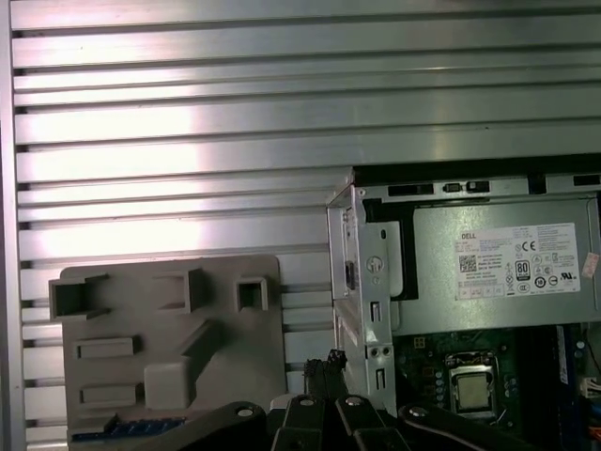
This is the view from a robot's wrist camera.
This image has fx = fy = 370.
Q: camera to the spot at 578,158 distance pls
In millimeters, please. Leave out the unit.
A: 217
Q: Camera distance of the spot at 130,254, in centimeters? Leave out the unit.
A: 37.6
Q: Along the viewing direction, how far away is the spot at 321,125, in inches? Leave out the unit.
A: 15.1
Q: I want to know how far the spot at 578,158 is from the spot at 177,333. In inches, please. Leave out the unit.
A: 14.0
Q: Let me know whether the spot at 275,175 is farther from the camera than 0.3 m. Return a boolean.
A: True
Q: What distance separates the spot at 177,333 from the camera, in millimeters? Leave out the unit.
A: 367
